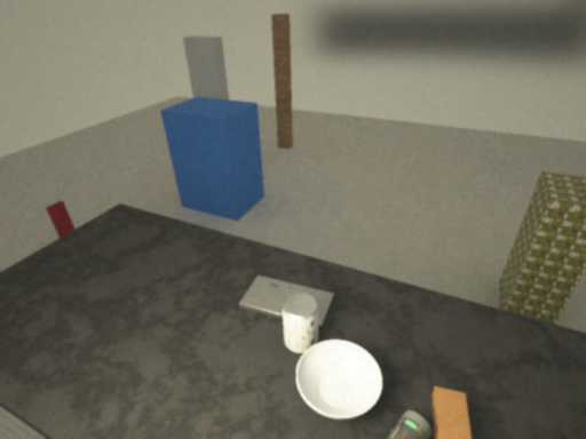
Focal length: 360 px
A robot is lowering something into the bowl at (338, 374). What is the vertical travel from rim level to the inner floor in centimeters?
about 4.8 cm
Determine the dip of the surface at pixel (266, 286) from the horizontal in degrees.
about 2°
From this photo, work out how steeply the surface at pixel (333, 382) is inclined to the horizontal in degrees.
about 0°
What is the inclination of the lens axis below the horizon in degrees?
about 33°
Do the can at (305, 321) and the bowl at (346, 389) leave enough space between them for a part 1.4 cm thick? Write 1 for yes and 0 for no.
1
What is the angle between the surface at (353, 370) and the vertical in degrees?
about 53°
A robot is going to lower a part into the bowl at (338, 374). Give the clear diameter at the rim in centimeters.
about 15.2 cm
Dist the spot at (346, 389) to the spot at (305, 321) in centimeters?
about 14.8 cm
